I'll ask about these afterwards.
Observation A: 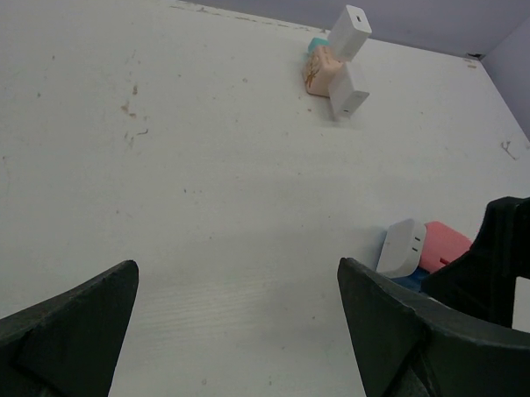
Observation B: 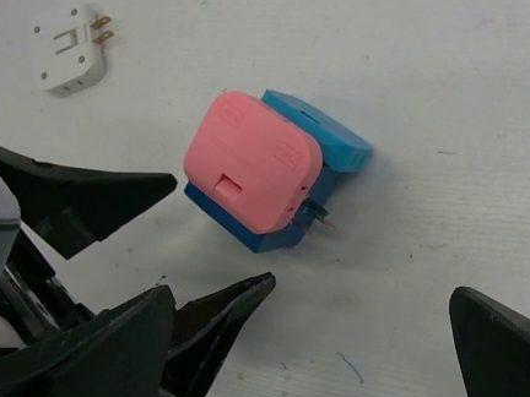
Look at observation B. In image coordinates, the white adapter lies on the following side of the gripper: left.
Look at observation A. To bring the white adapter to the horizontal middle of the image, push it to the left.
